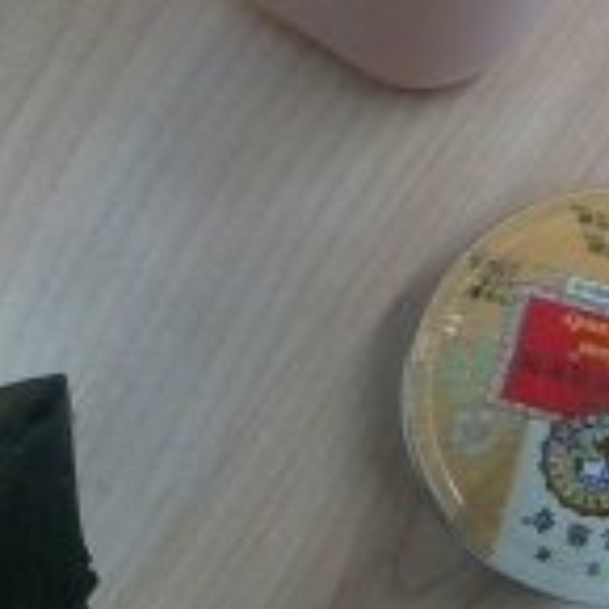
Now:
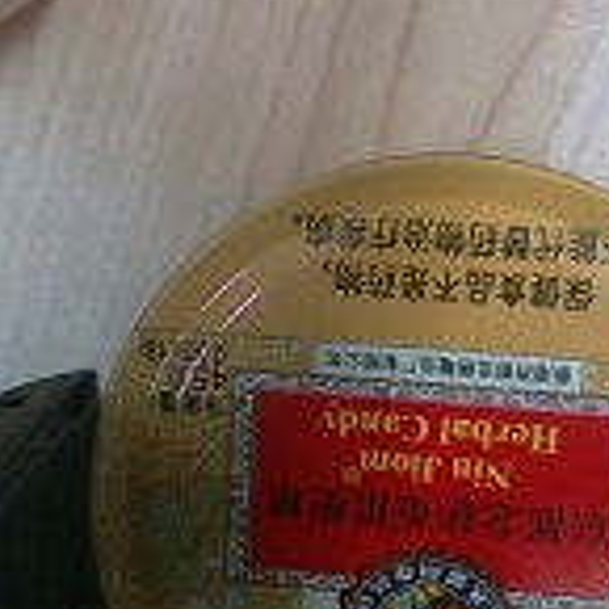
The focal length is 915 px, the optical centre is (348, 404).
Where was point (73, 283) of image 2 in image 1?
[430, 244]
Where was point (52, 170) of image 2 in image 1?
[439, 175]
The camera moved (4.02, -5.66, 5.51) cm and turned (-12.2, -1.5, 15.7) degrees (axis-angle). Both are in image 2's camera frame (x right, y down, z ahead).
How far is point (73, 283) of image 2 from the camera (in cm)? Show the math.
Same point in image 1: (430, 244)
Lens distortion: small
Corrected for the turn = (430, 244) rotated by (12.2, 1.5, -15.7) degrees = (383, 13)
Shift in x = 383 - 73 = 310 px
Pixels from centre = 383 - 348 = 35 px
Depth = (focal length * move right - pixels from centre * move ahead) / shift = (915 * 4.02 - 35 * 5.51) / 310 = (3678.3 - 192.85) / 310 = 3485.45 / 310 = 11.2 cm
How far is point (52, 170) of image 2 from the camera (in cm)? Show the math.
Same point in image 1: (439, 175)
Lens distortion: small
Corrected for the turn = (439, 175) rotated by (12.2, 1.5, -15.7) degrees = (372, -67)
Shift in x = 372 - 52 = 320 px
Pixels from centre = 372 - 348 = 24 px
Depth = (focal length * move right - pixels from centre * move ahead) / shift = (915 * 4.02 - 24 * 5.51) / 320 = (3678.3 - 132.24) / 320 = 3546.06 / 320 = 11.1 cm
